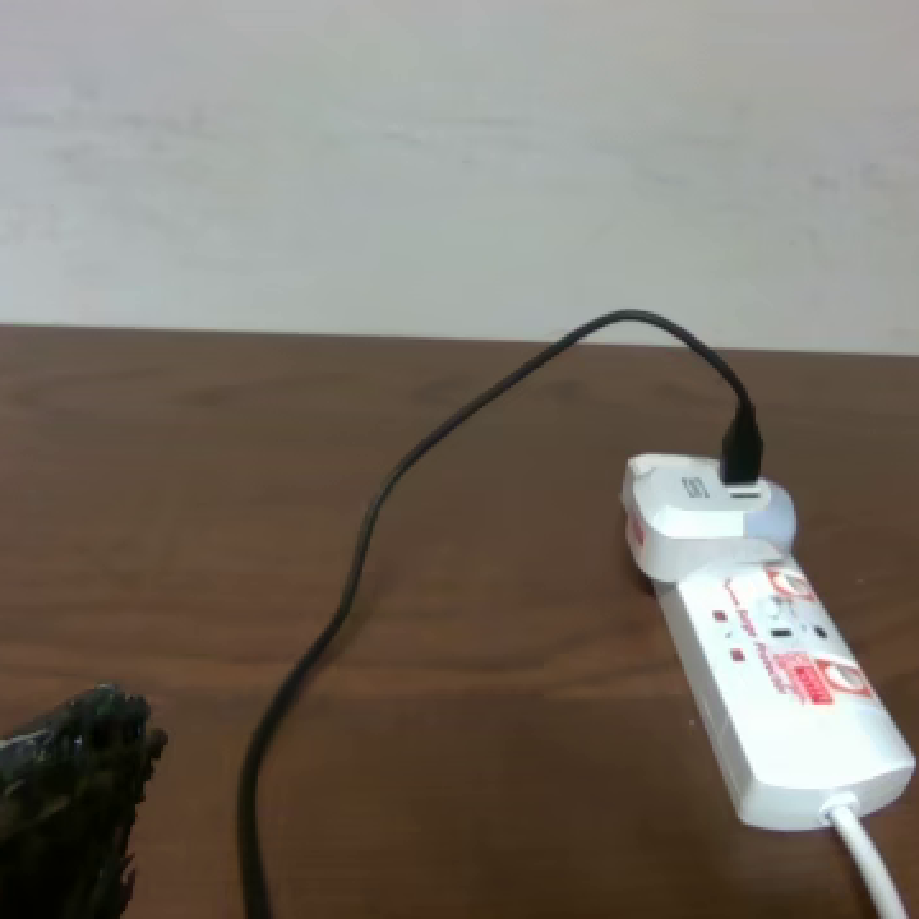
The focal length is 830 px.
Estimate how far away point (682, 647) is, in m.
0.343
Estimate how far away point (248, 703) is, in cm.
31.0
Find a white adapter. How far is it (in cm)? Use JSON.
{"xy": [813, 754], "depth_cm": 27.6}
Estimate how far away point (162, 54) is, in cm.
51.1
